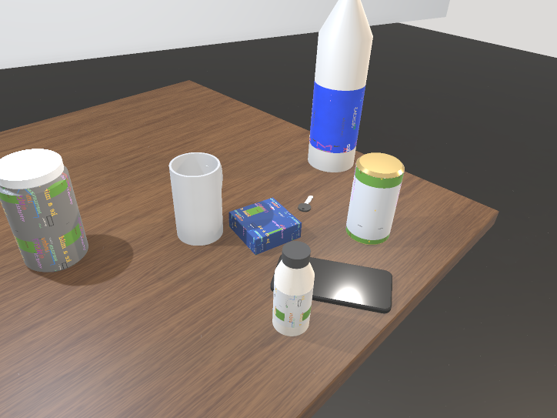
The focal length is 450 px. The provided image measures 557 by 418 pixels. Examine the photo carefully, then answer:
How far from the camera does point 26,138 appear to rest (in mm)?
892

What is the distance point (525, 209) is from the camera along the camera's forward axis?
6.889 ft

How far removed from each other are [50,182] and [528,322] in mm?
1561

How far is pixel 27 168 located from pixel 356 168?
408 millimetres

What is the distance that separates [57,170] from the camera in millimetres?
530

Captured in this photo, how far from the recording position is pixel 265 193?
2.493 ft

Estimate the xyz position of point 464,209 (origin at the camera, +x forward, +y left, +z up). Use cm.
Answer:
(74.2, -30.9, -0.1)

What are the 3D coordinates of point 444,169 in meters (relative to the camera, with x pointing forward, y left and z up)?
(2.380, -0.883, 0.208)

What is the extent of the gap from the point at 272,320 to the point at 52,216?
0.293m

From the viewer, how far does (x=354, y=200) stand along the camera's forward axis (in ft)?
2.069

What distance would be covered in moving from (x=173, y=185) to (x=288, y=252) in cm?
21.6

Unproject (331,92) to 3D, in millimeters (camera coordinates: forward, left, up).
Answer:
(744, -89, 192)

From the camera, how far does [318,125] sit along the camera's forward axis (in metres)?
0.789

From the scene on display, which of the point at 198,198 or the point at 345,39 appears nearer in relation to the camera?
the point at 198,198

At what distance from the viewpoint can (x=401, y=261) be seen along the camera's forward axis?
2.066 ft

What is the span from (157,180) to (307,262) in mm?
411

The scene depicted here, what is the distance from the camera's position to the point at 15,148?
2.803 ft

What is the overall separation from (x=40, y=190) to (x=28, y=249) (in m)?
0.090

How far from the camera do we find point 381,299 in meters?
0.556
